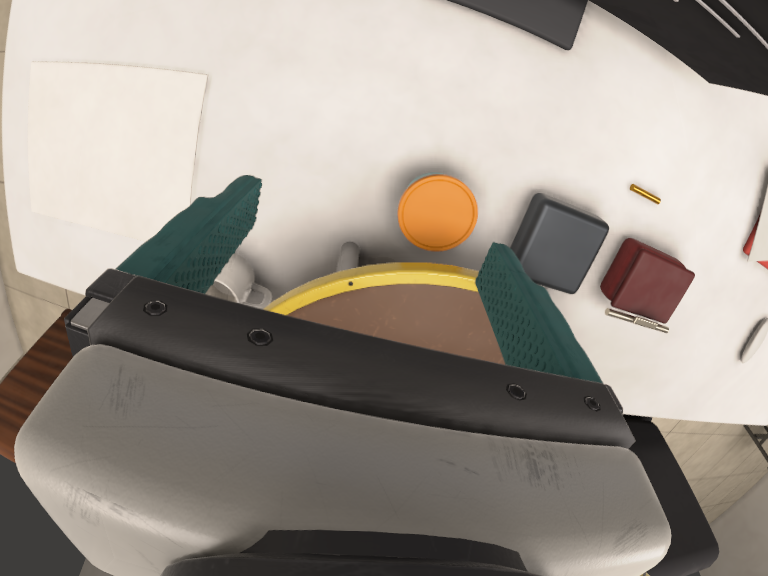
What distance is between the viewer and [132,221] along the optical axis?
0.56 m

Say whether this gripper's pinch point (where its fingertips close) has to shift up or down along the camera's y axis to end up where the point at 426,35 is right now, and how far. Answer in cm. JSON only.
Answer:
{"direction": "up", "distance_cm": 29.6}

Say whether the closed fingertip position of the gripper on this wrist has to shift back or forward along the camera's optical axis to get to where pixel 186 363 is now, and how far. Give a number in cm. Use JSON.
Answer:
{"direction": "back", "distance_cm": 12.6}

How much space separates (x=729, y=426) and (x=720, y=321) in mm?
2605

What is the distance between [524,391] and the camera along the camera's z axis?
76 millimetres

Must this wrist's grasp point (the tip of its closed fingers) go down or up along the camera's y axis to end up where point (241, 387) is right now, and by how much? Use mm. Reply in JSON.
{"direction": "down", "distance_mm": 42}

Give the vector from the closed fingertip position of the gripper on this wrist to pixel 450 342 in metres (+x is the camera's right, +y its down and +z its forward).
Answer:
(0.087, 0.093, 0.301)

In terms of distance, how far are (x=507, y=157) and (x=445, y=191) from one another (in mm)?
118

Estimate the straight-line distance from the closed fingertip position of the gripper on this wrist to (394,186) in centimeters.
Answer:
37.8

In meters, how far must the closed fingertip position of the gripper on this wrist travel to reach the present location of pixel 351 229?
0.40

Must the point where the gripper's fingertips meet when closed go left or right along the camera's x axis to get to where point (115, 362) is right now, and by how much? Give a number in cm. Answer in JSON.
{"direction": "left", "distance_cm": 3.6}

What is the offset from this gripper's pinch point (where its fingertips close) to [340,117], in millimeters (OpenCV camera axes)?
(-53, -199, 310)

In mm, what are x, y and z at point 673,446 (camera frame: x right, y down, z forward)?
(2066, 1131, 2171)

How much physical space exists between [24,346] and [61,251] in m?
1.92

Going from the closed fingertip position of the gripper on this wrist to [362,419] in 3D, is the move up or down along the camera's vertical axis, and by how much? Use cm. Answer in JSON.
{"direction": "down", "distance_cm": 4.6}

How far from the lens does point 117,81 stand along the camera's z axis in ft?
1.45

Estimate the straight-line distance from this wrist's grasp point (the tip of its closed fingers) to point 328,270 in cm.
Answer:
43.4

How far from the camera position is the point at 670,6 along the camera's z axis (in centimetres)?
24.1

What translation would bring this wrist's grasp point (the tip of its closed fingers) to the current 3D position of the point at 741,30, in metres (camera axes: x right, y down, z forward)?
(0.317, -0.199, 0.011)

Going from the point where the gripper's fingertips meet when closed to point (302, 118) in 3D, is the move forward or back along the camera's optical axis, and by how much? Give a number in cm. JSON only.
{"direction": "forward", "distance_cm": 30.9}
